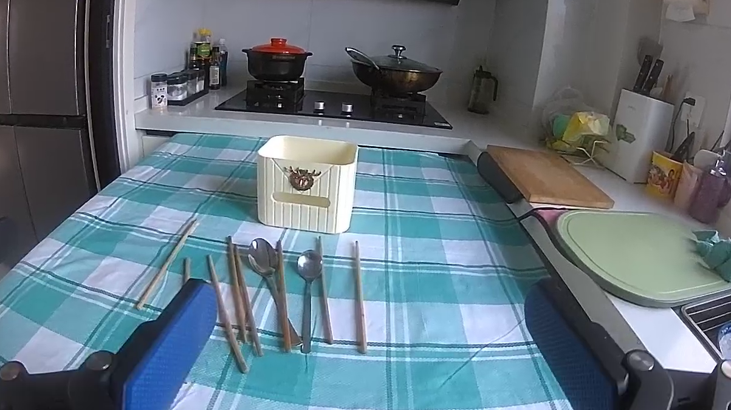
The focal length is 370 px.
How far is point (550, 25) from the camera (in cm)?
104.2
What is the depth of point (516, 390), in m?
0.340
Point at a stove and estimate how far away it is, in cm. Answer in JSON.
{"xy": [262, 97], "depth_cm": 125.3}
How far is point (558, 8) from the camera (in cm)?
102.0
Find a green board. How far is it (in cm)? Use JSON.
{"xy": [644, 258], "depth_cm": 47.3}
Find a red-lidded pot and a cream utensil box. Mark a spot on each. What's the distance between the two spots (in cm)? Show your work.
Red-lidded pot: pixel (279, 61), depth ≈ 121.6 cm
Cream utensil box: pixel (307, 179), depth ≈ 59.3 cm
Difference across the image ≈ 43.8 cm
Depth difference = 121.6 - 59.3 = 62.3 cm
Straight-line distance = sqrt(difference across the image^2 + depth difference^2) = sqrt(43.8^2 + 62.3^2) = 76.2 cm
